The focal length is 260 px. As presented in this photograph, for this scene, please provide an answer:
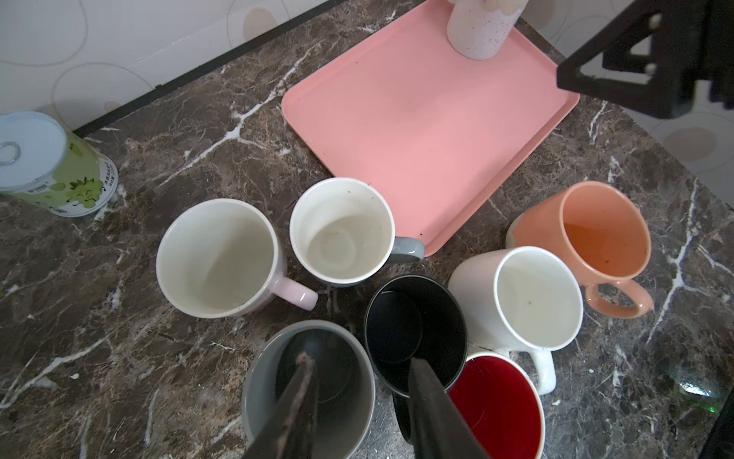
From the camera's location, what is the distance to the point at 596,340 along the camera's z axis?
11.88 inches

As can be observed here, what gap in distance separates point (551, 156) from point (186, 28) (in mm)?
520

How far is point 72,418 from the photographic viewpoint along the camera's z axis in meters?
0.230

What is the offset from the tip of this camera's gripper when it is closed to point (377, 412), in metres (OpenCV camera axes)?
(0.014, 0.122, 0.165)

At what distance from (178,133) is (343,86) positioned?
21.7cm

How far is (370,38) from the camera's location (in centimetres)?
37.2

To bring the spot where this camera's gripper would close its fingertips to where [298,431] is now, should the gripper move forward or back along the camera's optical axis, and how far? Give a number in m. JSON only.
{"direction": "back", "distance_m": 0.025}

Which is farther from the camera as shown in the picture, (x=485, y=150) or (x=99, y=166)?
(x=485, y=150)

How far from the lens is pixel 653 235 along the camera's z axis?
0.350m

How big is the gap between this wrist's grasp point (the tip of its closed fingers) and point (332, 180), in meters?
0.147

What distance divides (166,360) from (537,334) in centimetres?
35.8

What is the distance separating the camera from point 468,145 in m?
0.353

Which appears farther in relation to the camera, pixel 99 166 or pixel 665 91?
pixel 99 166

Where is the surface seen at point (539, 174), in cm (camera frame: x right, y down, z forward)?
(24.2, -7.0, 35.6)

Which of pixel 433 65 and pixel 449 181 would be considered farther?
pixel 433 65

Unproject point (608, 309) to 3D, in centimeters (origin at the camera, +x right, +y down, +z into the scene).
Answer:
(24.3, 7.5, 25.6)

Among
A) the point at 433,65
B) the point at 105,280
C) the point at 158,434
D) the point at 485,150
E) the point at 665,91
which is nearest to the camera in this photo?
the point at 665,91

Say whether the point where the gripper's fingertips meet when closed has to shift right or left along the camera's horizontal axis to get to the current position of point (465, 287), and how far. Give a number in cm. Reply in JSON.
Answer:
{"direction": "right", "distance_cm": 10.1}

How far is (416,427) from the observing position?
0.083m

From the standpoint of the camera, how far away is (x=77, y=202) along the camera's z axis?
0.858 feet

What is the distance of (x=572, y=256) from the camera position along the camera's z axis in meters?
0.224

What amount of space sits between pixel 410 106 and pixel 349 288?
248 millimetres

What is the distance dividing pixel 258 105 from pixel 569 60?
0.327 metres

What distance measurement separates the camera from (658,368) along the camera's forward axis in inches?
11.85

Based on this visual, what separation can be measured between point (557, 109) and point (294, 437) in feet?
1.630

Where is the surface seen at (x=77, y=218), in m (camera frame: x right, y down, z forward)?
(-0.310, -0.011, 0.276)

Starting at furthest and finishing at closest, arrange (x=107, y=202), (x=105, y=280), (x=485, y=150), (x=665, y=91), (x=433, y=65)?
(x=433, y=65)
(x=485, y=150)
(x=107, y=202)
(x=105, y=280)
(x=665, y=91)
